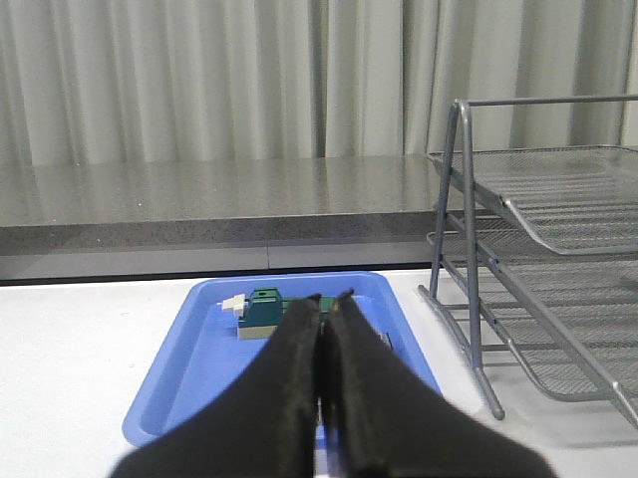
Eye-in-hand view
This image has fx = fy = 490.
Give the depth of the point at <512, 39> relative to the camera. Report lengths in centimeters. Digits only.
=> 120.4
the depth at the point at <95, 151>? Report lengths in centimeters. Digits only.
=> 124.1
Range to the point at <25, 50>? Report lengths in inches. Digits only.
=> 45.4
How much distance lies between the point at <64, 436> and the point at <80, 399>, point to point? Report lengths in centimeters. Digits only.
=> 5.2
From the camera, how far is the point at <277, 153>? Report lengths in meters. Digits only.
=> 1.253
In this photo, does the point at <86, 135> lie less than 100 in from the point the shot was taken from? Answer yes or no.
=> Yes.
